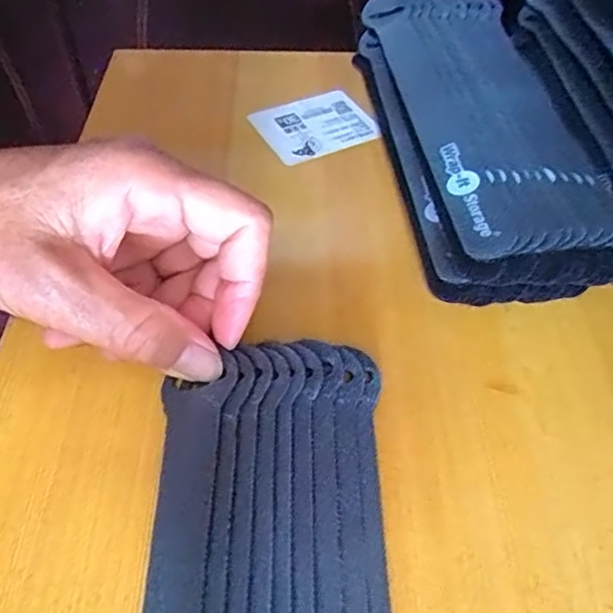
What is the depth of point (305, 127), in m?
0.323
